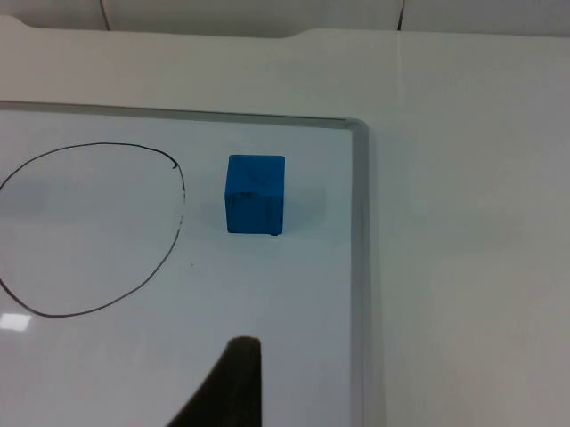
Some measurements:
Query: what depth is the spot at (82, 288) at
In millimeters, please. Digits only.
Result: 449
Query: In this image, is the spot at (259, 130) over 380mm away from the camera? Return a boolean.
Result: True
Query: What's the distance to the spot at (284, 284) from the camera position in millimeters? Digits only.
Result: 449
Query: Find the depth of the spot at (312, 265). In millimeters, please. Digits only.
Result: 461
